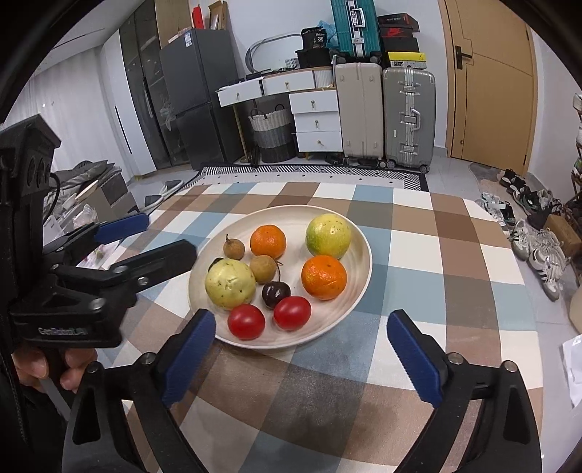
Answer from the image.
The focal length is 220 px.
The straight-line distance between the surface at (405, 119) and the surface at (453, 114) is 0.84 metres.
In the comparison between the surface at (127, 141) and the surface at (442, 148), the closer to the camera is the surface at (442, 148).
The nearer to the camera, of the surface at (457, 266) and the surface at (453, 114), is the surface at (457, 266).
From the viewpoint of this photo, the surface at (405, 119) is 1.32 metres away.
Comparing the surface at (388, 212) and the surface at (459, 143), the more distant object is the surface at (459, 143).
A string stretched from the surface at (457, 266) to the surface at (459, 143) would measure 2.34 metres.
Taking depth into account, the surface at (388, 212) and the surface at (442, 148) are 2.21 metres apart.
